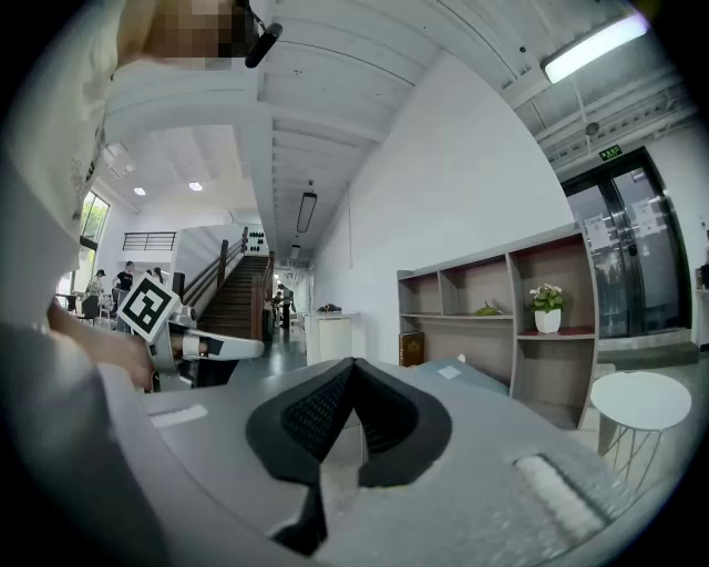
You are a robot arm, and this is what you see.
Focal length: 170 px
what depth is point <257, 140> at about 126.4 cm
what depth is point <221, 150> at about 179.0 cm
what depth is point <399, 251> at about 120.6 cm
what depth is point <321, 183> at about 223.6 cm
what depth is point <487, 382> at about 45.8 cm
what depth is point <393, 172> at about 125.9 cm
